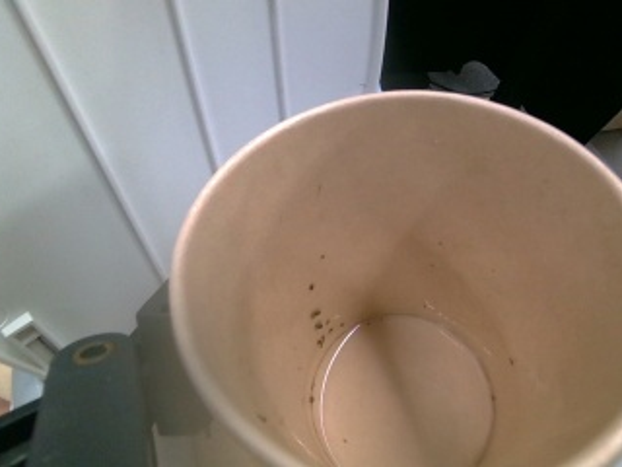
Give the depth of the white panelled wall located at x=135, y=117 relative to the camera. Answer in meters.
0.12 meters

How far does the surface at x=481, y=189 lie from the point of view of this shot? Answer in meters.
0.10 meters

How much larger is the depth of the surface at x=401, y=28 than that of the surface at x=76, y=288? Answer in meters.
1.24 meters

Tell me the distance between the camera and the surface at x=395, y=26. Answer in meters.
1.36 meters

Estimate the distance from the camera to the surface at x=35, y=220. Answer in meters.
0.11 meters

